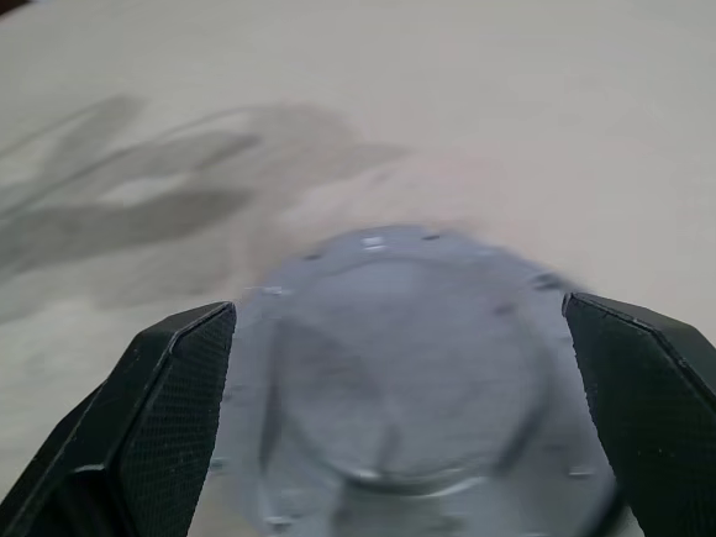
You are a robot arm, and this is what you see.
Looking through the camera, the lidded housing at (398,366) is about 11.7 cm away.
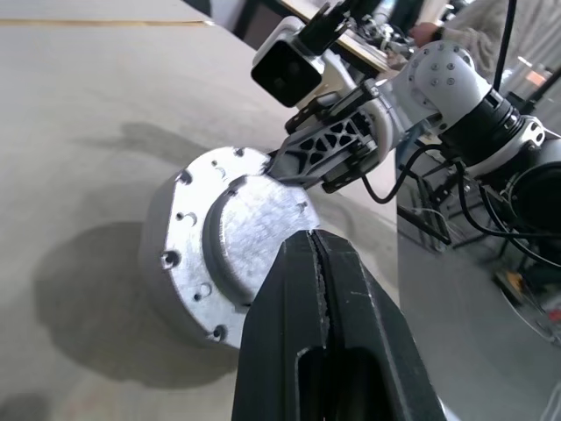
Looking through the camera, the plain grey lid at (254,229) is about 15.6 cm away.
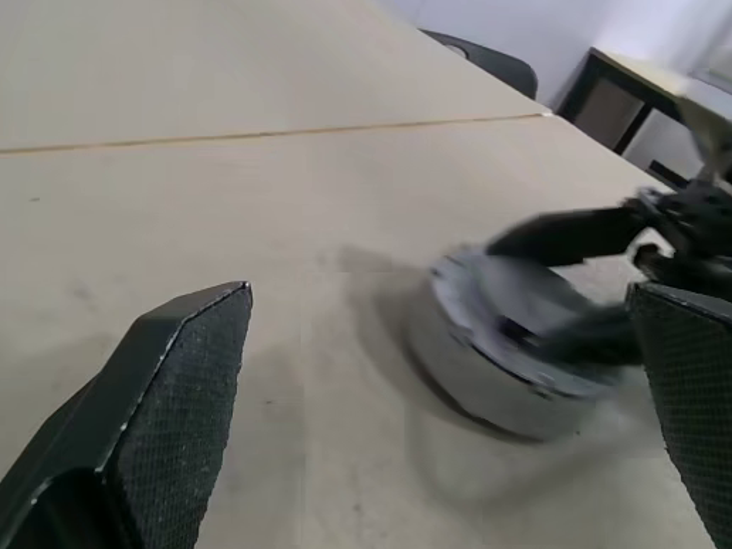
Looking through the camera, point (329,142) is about 38.0 cm away.
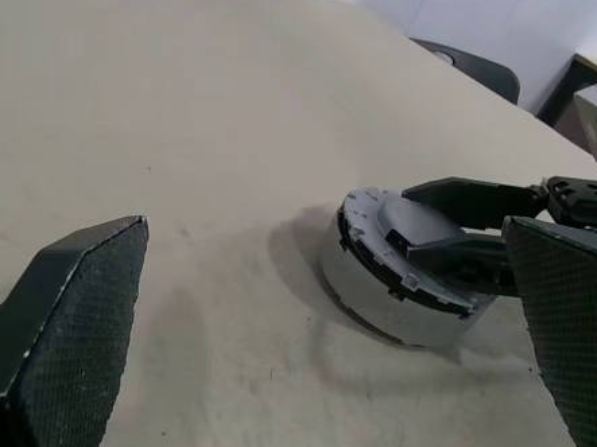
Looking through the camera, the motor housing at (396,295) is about 25.2 cm away.
